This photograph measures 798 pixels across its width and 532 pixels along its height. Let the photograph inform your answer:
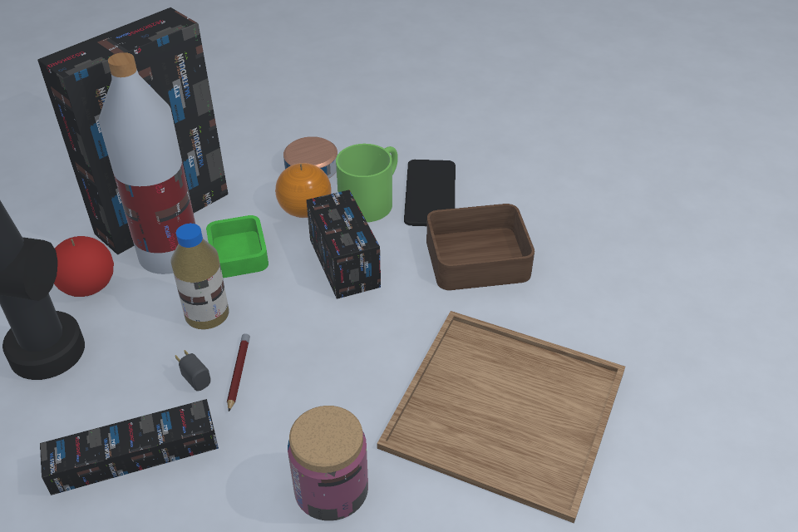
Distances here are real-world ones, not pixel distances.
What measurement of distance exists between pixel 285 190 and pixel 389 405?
0.375m

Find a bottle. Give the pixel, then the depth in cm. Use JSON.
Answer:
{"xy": [145, 164], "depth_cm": 106.4}

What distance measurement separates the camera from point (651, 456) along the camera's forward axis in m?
0.975

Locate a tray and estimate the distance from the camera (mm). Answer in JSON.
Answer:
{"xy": [506, 414], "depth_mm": 1014}

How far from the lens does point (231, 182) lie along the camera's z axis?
4.403 ft

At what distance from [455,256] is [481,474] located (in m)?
0.358

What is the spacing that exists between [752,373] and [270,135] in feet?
2.731

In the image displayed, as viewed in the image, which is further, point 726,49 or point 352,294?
point 726,49

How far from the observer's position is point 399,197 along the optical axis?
131.5 centimetres

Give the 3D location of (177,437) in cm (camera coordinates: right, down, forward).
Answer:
(-24.6, 19.0, 94.9)

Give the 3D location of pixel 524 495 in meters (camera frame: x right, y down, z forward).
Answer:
(0.137, 0.248, 0.927)

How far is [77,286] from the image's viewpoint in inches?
43.96

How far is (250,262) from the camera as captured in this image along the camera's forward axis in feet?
3.869

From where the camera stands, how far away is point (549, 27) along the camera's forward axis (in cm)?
170.6

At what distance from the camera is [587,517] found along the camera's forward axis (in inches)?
36.19

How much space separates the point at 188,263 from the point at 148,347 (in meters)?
0.135

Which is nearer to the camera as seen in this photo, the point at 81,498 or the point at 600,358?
the point at 81,498

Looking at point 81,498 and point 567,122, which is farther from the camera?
point 567,122

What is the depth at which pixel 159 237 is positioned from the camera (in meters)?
1.145
